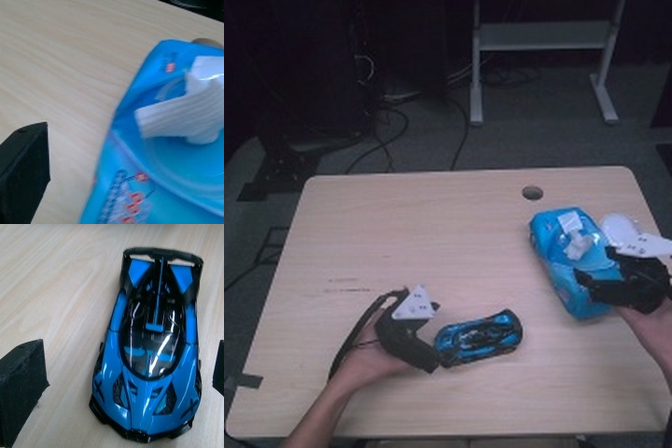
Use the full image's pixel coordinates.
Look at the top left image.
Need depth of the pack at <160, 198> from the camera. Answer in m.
0.150 m
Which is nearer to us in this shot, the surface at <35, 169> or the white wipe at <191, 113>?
The surface at <35, 169>
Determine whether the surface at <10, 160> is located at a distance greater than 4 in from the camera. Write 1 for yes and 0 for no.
0
